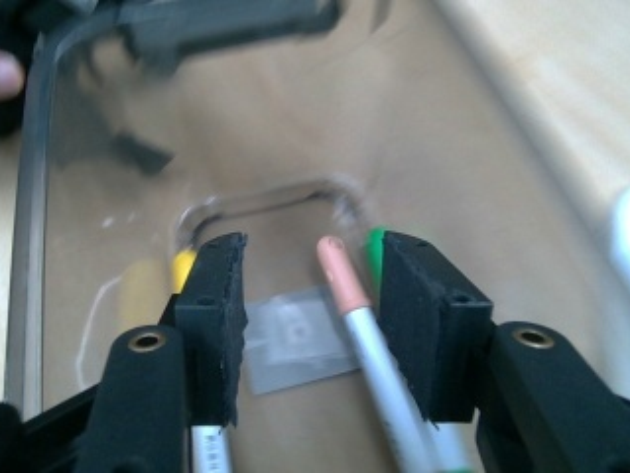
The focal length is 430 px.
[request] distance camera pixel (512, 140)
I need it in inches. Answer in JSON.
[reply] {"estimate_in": 12.0}
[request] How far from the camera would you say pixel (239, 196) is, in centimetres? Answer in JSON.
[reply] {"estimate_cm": 27.9}
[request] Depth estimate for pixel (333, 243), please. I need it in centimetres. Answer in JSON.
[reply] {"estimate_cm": 25.1}
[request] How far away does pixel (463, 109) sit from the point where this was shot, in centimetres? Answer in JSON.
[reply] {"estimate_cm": 31.6}
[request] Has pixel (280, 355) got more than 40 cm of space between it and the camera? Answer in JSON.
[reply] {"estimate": false}
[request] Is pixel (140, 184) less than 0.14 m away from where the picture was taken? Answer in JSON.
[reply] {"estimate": false}
